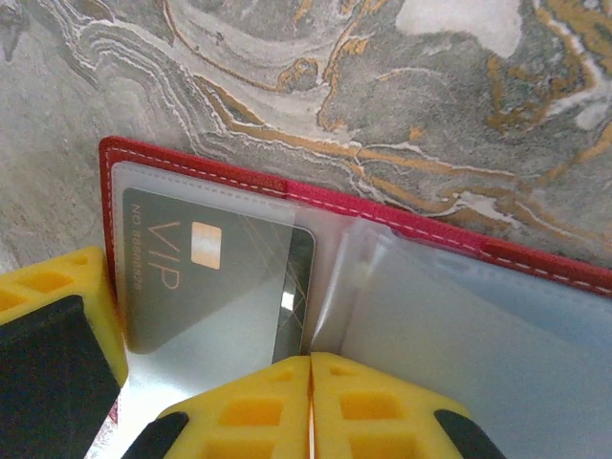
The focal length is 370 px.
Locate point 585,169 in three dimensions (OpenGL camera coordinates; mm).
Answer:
(47, 10, -63)

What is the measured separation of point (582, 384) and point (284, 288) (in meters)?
0.064

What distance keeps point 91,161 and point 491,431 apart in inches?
5.10

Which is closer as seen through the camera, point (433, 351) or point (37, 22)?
point (433, 351)

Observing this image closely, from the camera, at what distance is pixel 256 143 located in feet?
0.289

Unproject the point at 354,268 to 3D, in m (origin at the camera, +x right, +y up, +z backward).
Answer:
(0.011, -0.009, -0.084)

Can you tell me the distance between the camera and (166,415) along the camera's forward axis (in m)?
0.064

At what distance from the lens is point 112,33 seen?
0.098 m

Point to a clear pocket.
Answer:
(239, 215)

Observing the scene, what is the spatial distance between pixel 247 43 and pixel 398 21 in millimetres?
33

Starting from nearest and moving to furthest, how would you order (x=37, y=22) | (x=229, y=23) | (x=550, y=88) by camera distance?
(x=550, y=88), (x=229, y=23), (x=37, y=22)

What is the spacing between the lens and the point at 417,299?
79mm

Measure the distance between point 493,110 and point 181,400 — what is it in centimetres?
12.0

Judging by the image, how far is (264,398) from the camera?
0.071 m

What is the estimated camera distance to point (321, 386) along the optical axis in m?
0.073

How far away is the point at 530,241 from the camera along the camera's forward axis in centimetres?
6.9

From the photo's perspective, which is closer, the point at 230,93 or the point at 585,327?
the point at 585,327

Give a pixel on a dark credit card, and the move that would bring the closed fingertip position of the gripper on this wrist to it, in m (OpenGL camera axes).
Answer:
(215, 277), offset (-0.025, 0.023, -0.006)

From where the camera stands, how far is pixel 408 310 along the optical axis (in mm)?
81
